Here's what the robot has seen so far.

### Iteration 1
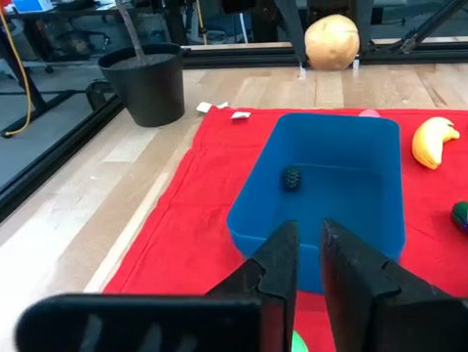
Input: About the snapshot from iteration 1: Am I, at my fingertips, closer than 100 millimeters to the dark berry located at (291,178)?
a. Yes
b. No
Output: b

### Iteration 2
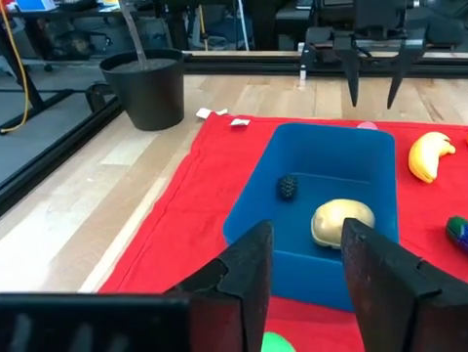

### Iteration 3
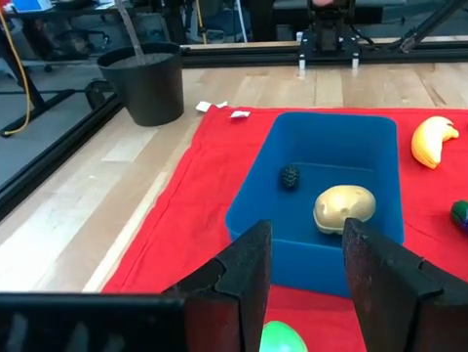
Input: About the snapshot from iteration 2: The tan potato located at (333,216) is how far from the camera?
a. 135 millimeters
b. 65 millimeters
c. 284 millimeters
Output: c

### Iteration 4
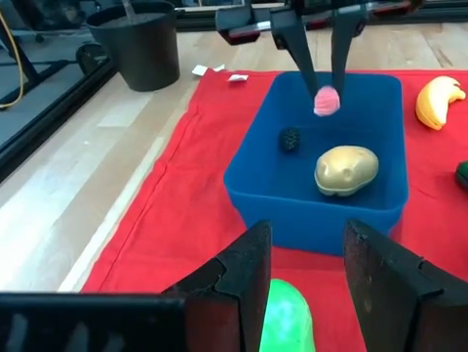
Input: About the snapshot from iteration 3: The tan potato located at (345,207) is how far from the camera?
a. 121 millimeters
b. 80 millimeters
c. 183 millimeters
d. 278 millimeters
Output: d
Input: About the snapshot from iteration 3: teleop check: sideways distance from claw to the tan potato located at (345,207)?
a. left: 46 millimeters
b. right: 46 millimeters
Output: b
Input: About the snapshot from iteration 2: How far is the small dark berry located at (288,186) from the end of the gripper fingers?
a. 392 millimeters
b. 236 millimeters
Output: b
